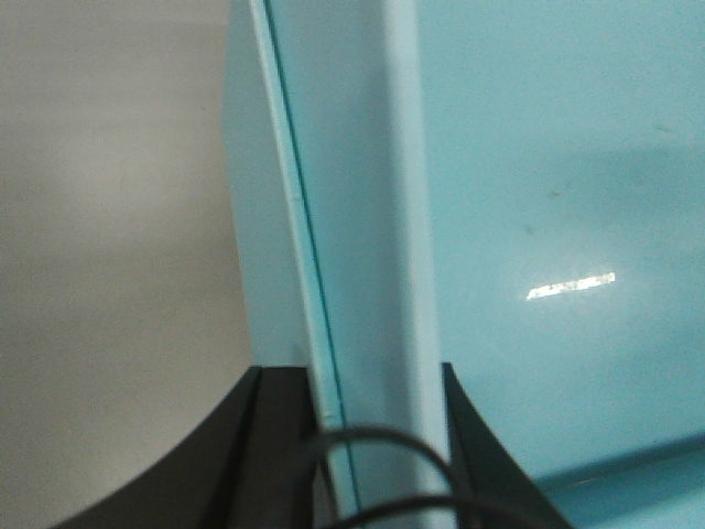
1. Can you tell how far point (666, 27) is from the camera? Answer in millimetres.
209mm.
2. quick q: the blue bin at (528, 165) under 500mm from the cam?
Yep.
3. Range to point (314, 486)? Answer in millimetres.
99mm.
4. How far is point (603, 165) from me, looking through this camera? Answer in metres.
0.197m.
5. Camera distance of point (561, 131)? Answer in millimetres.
193mm.
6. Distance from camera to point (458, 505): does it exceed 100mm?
Nope.
